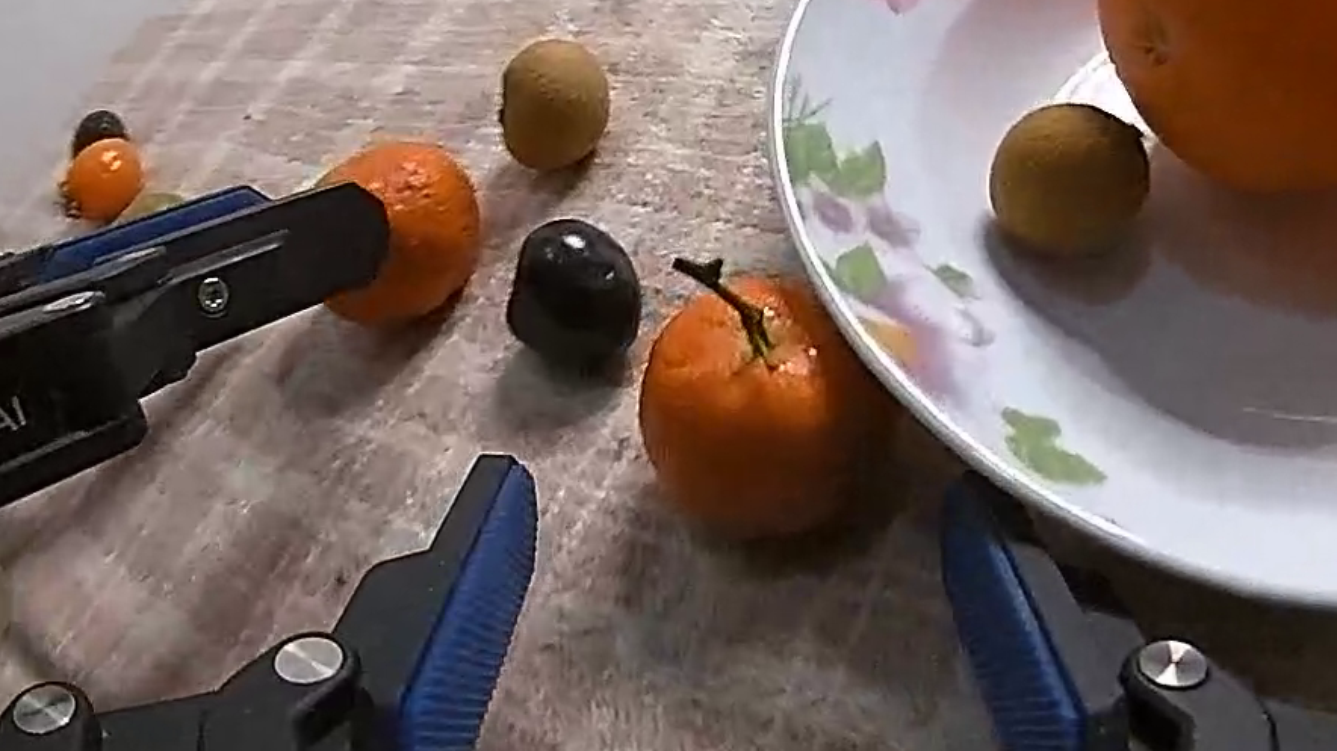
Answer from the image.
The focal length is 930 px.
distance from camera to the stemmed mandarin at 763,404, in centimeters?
11.9
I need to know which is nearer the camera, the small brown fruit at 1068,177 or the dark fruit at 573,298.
small brown fruit
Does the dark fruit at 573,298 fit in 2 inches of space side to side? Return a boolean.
true
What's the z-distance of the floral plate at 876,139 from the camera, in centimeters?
15.1
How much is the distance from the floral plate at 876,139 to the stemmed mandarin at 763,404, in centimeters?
5.4
